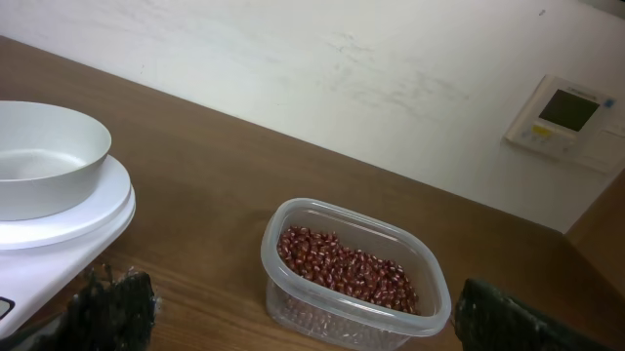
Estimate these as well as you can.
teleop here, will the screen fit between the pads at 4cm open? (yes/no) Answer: no
